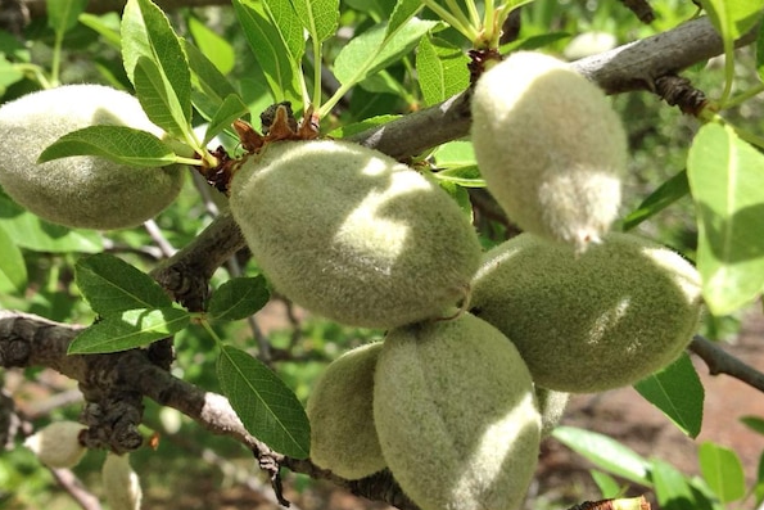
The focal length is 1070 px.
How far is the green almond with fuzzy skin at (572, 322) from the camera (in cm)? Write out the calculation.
Opposite edges: (470, 309), (702, 309)
Physical size ≈ 3.8 cm
Size in the image = 702 − 470 = 232 px
Distance = focal length × physical size / size in the image = 1070 × 3.8 / 232 = 17.5 cm
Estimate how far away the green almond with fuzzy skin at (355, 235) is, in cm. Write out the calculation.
Opposite edges: (231, 180), (473, 278)
Physical size ≈ 4.0 cm
Size in the image = √((473 − 231)² + (278 − 180)²) = 261 px
Distance = focal length × physical size / size in the image = 1070 × 4.0 / 261 = 16.4 cm
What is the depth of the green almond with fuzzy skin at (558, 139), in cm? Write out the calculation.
Opposite edges: (548, 54), (548, 239)
Physical size ≈ 2.4 cm
Size in the image = 239 − 54 = 185 px
Distance = focal length × physical size / size in the image = 1070 × 2.4 / 185 = 13.9 cm
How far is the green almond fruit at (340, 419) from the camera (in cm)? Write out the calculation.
Opposite edges: (347, 351), (351, 480)
Physical size ≈ 2.3 cm
Size in the image = √((351 − 347)² + (480 − 351)²) = 129 px
Distance = focal length × physical size / size in the image = 1070 × 2.3 / 129 = 19.1 cm
